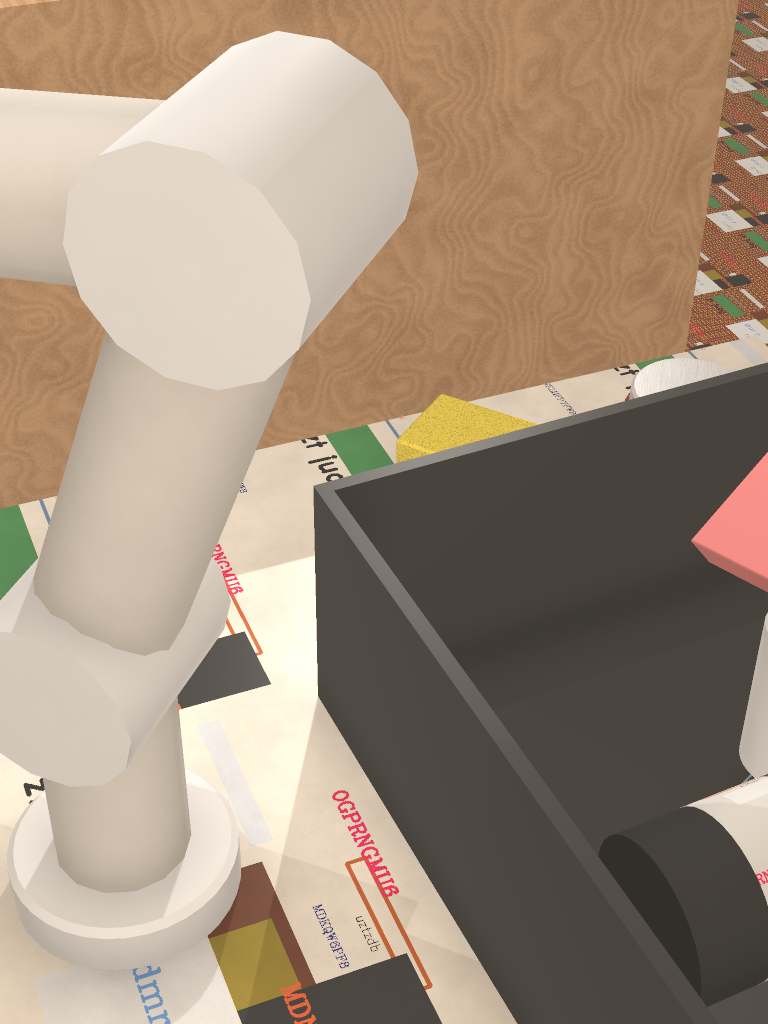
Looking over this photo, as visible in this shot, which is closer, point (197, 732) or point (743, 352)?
point (197, 732)

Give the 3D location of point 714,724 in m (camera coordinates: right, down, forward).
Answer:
(0.208, 0.134, 0.993)

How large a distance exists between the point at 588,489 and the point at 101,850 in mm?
378

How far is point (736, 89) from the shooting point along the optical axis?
13.157ft

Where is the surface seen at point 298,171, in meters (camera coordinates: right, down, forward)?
(-0.030, -0.118, 0.545)

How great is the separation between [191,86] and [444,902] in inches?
19.47

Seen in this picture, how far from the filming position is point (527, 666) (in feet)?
3.39

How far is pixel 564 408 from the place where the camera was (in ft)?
4.17

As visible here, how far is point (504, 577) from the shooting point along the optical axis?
1.01m

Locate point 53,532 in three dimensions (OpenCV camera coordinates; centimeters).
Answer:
(-14.8, 0.9, 70.8)

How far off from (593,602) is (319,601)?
0.692ft

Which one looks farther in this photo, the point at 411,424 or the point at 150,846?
the point at 411,424

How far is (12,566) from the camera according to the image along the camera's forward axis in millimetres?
1111

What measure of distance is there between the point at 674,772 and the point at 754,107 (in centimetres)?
327.0

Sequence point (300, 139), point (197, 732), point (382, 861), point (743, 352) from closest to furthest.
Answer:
1. point (300, 139)
2. point (382, 861)
3. point (197, 732)
4. point (743, 352)

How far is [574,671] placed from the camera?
1.03 meters

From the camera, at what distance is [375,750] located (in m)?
0.93

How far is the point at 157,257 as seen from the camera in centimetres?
55.9

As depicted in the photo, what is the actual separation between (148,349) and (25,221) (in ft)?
0.22

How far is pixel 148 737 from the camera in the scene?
0.79 metres

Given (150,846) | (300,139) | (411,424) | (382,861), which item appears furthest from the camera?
(411,424)

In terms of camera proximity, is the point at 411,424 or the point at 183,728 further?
the point at 411,424

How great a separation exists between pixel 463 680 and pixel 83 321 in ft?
1.88
